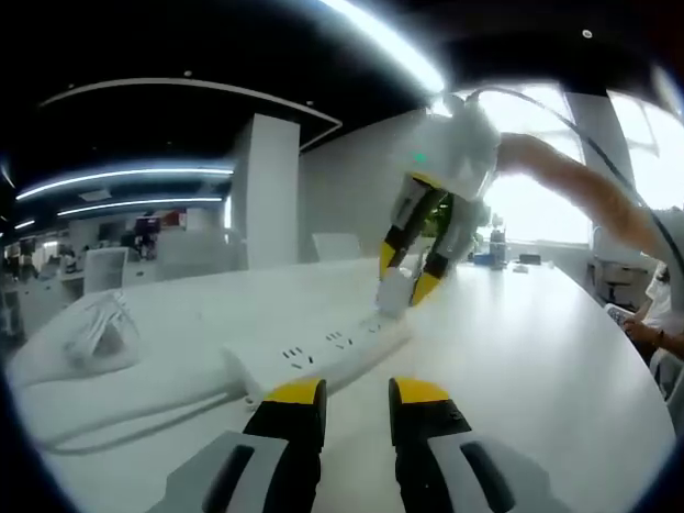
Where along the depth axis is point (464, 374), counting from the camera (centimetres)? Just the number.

16.3

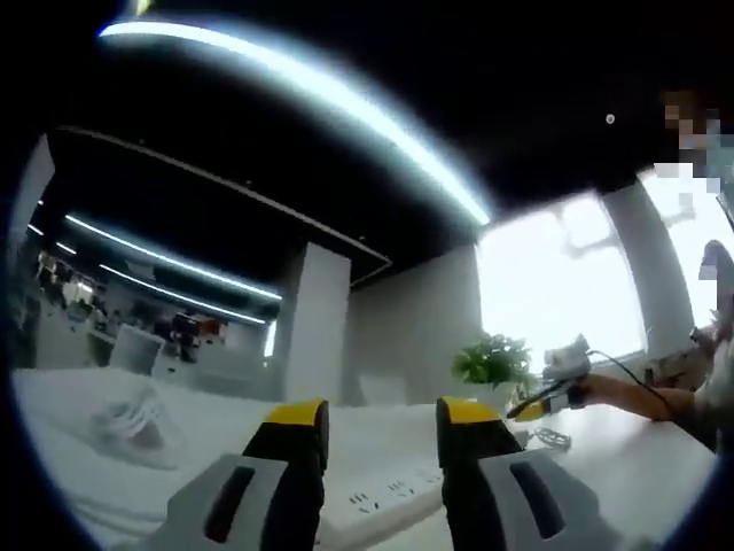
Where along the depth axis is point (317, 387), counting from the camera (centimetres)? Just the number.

251.3

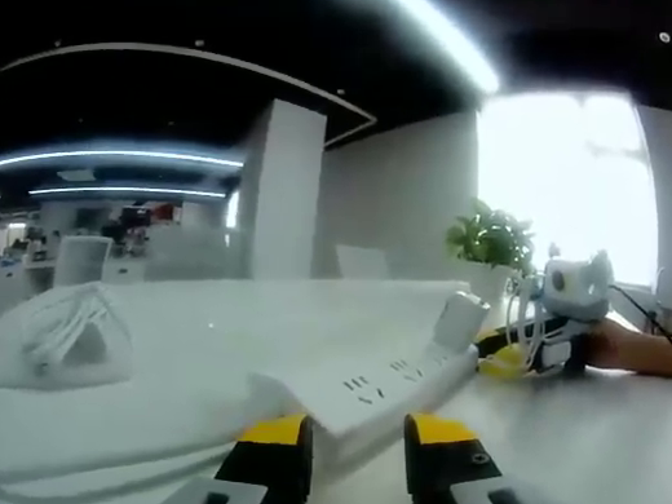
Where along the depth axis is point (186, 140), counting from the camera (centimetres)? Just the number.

337.4

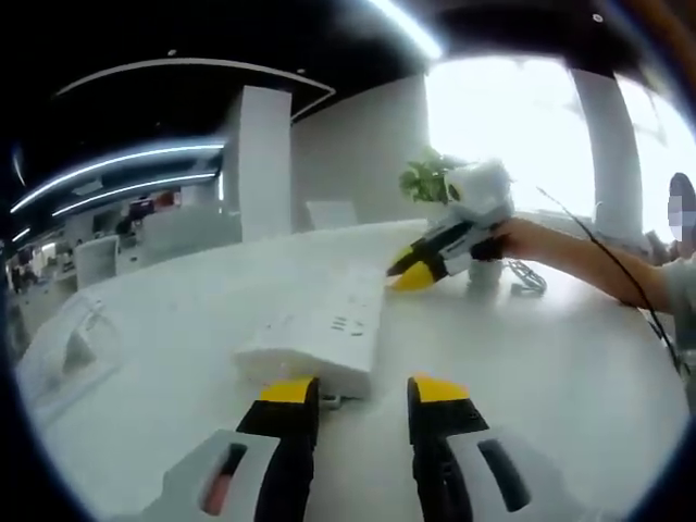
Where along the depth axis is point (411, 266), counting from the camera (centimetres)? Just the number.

27.2

